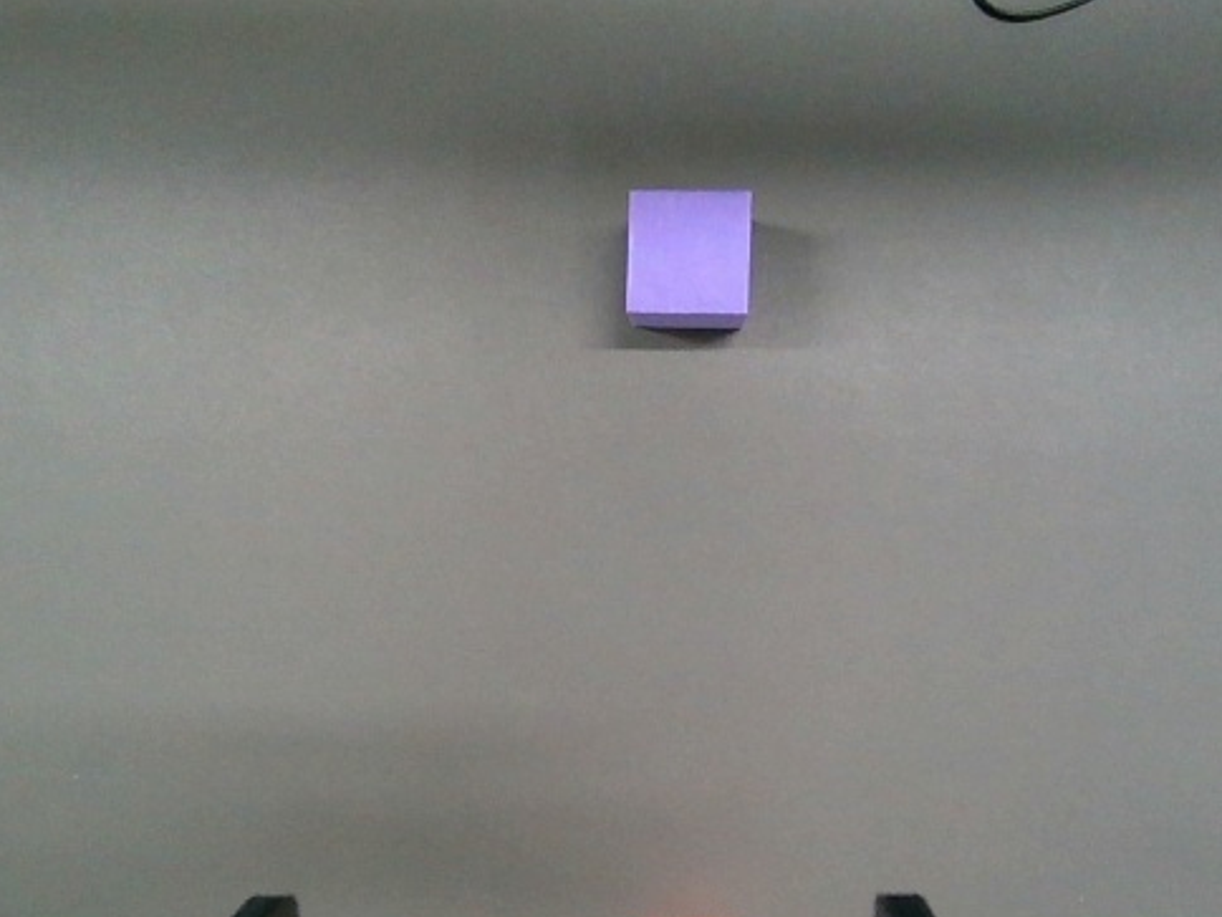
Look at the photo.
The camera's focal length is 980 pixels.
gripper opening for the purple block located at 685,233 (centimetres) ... 6
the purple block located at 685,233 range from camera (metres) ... 0.49
